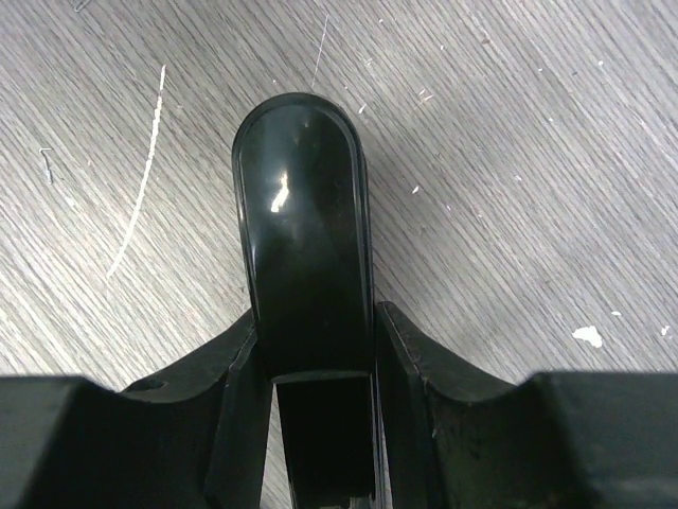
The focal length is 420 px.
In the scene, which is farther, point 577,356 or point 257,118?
point 577,356

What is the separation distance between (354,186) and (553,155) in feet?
0.32

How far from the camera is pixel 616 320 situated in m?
0.15

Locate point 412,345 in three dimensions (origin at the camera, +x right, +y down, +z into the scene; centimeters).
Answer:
(1.9, 2.0, 9.9)

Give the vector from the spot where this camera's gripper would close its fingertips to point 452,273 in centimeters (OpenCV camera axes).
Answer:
(4.6, -1.3, 0.2)

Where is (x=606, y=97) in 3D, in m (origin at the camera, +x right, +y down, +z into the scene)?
(0.097, -0.058, 0.146)

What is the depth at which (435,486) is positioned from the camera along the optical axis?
67 mm

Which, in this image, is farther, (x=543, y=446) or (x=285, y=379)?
(x=285, y=379)

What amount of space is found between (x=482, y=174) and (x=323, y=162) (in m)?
0.08

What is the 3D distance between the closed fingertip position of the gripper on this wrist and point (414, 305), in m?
0.03

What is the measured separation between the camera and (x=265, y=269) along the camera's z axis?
0.296 feet

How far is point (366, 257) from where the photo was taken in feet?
0.30

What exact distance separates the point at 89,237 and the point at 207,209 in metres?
0.05

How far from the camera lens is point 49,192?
15.4 cm

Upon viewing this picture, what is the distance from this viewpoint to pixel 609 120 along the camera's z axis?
0.482ft

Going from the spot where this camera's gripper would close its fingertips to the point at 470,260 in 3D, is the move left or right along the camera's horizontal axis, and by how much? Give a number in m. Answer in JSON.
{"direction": "right", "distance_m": 0.052}

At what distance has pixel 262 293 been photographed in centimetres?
9.1

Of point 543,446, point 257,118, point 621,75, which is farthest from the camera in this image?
point 621,75

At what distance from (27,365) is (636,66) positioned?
0.821 feet

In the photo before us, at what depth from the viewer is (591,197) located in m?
0.15

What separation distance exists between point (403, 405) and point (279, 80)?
120 mm

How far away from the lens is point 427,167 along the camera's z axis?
15.0cm

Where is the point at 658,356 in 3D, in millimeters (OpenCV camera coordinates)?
(119, 36, 151)

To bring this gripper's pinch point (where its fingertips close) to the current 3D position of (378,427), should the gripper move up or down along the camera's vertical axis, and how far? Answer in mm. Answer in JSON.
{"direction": "down", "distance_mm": 25}

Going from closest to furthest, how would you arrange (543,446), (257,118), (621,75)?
(543,446) → (257,118) → (621,75)

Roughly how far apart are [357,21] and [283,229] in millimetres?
99
